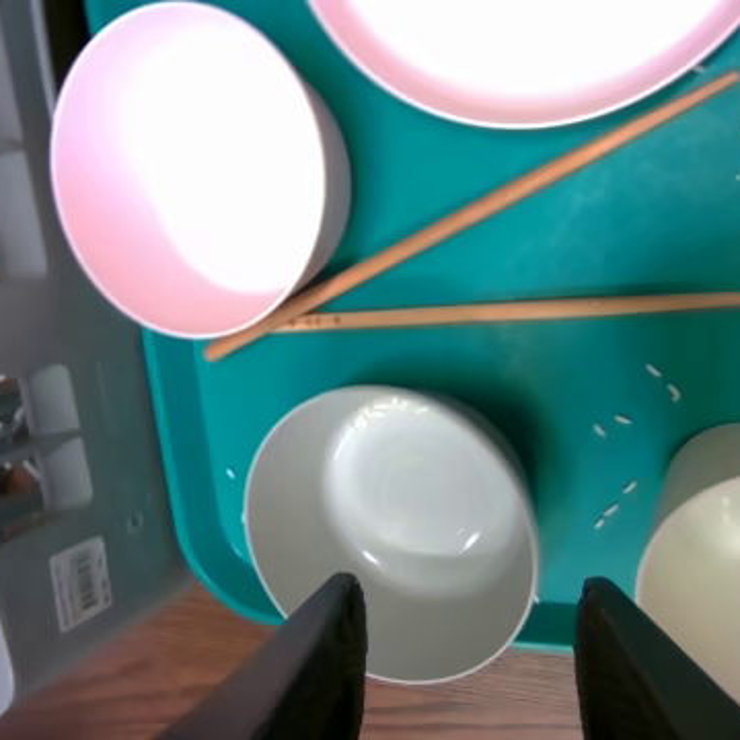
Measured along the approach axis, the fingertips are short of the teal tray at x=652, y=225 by 17.5 centimetres.
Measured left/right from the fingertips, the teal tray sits 6.8 centimetres to the right.
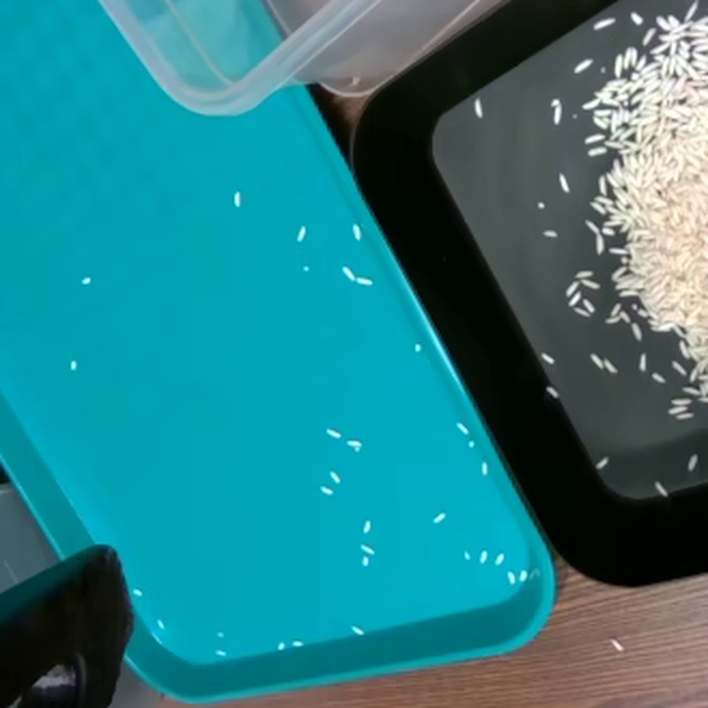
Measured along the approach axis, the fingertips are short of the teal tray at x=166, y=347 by 23.3 centimetres.
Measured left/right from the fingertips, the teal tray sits 14.4 centimetres to the left.
